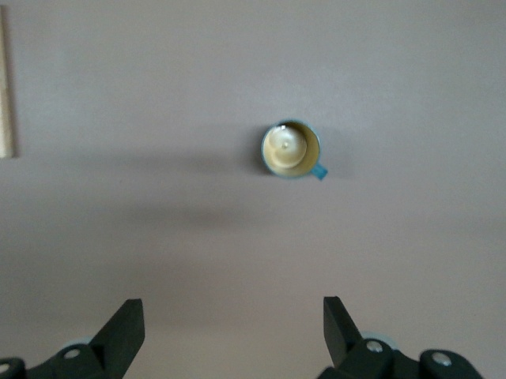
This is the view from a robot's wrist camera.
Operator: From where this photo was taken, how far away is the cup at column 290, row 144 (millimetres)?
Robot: 507
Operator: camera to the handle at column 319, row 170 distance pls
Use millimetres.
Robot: 494
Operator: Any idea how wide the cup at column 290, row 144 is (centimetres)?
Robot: 9.4
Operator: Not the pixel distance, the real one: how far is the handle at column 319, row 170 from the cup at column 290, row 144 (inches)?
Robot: 2.5
